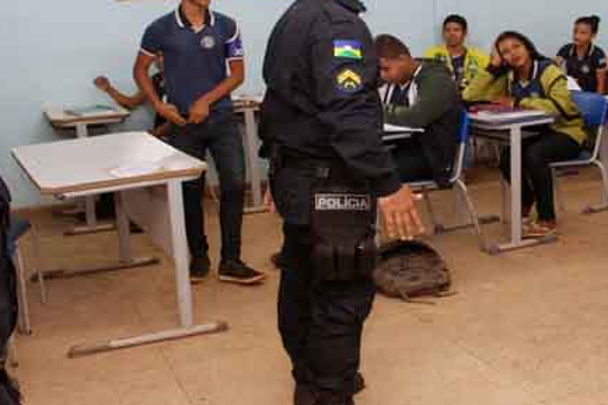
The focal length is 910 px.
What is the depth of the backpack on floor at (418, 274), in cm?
421.1
